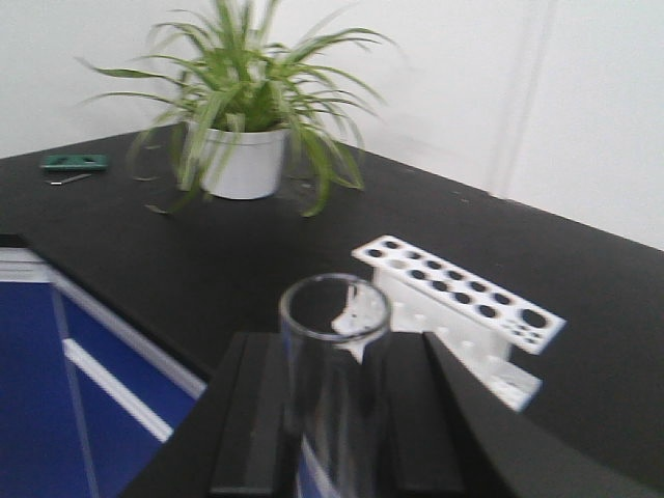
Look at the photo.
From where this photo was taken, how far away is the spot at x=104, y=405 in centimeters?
88.0
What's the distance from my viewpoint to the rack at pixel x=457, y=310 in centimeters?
53.7
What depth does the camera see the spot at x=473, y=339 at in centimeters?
53.9
